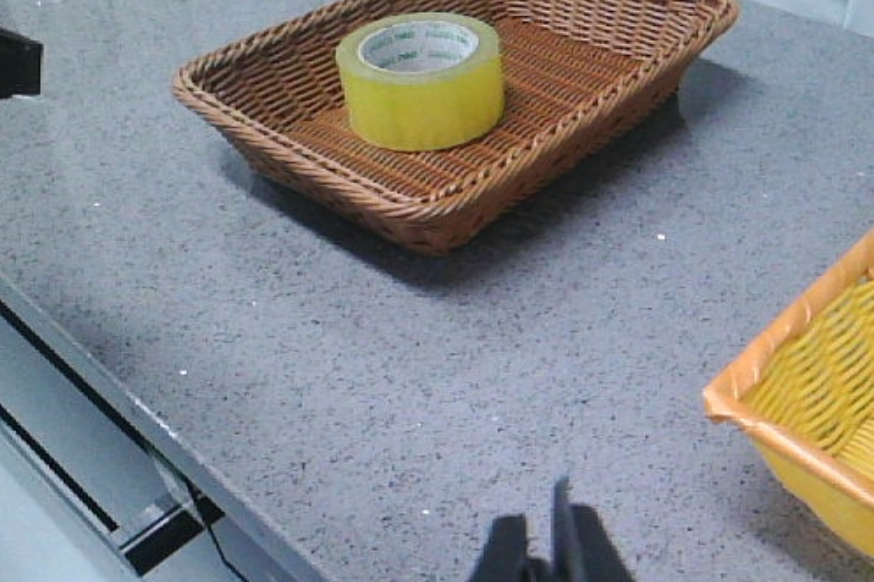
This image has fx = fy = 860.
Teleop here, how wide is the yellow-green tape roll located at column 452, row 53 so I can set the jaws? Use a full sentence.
The physical width of the yellow-green tape roll located at column 452, row 53 comes out to 104 mm.
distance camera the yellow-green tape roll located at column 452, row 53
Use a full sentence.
The yellow-green tape roll located at column 452, row 53 appears at a camera distance of 617 mm.
